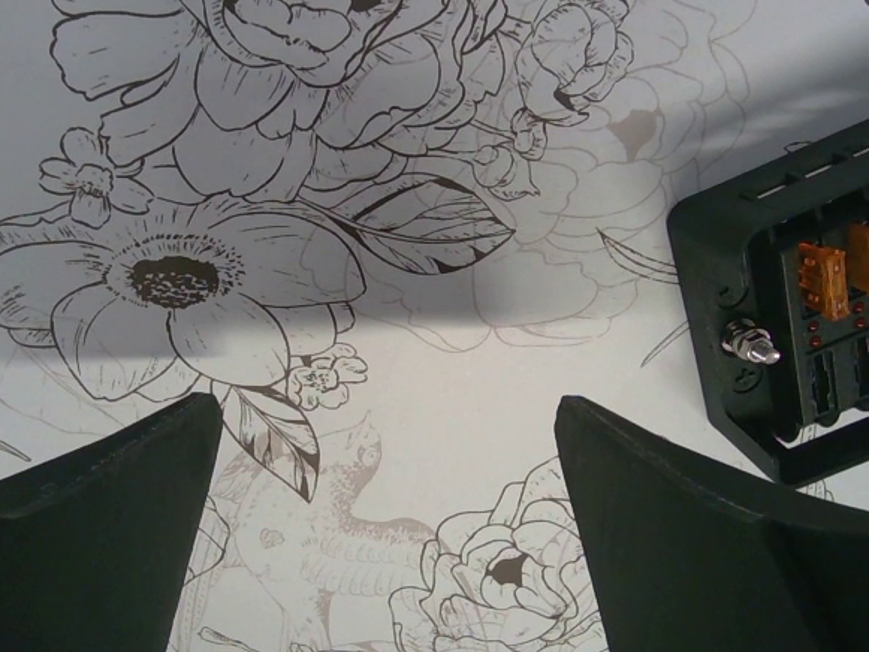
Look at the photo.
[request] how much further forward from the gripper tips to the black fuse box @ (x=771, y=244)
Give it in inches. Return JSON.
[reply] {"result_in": 1.2}
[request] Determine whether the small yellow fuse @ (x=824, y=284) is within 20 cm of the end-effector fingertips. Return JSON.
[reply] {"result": true}
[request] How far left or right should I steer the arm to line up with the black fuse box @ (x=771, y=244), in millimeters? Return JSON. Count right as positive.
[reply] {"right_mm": 103}
